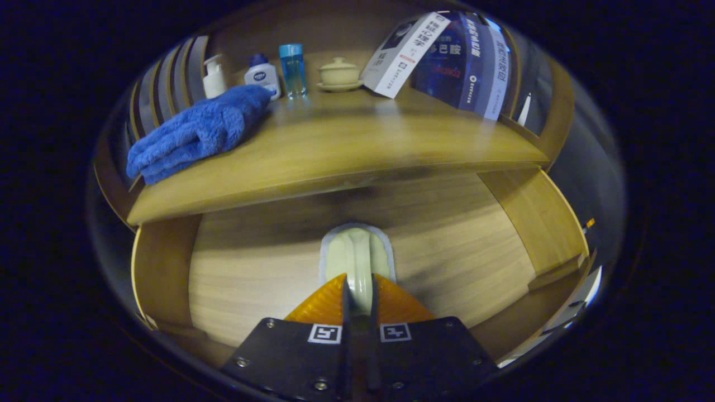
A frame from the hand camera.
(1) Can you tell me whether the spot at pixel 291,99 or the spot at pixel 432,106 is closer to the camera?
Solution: the spot at pixel 432,106
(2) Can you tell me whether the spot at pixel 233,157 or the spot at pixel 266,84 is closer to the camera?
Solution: the spot at pixel 233,157
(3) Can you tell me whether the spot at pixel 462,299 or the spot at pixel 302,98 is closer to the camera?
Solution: the spot at pixel 462,299
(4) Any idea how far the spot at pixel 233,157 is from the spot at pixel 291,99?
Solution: 0.21 m
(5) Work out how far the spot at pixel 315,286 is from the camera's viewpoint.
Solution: 0.16 m
